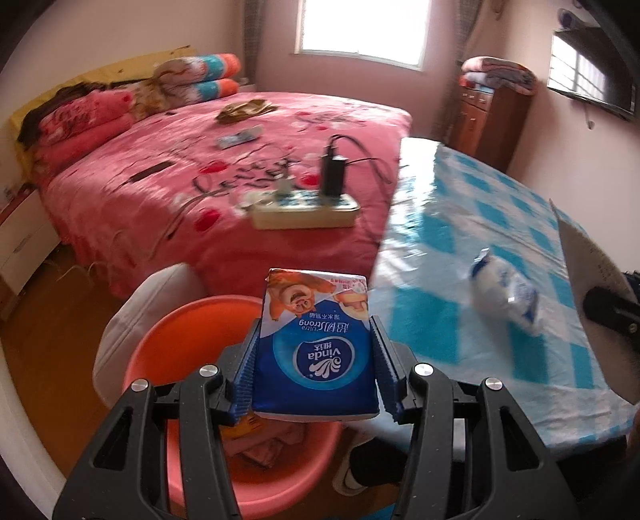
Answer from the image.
the spot at column 506, row 349 depth ... 14.1cm.
the spot at column 453, row 200 camera distance ... 28.0cm.
closer to camera (the spot at column 194, row 303 vs the spot at column 217, row 290) ... The spot at column 194, row 303.
camera range to the spot at column 419, row 332 ... 14.9cm.
the spot at column 190, row 320 distance from viewpoint ... 23.4cm.
the spot at column 506, row 349 to the spot at column 453, row 200 straight line ... 20.7cm.
the spot at column 373, row 82 distance from viewpoint ... 205.6cm.
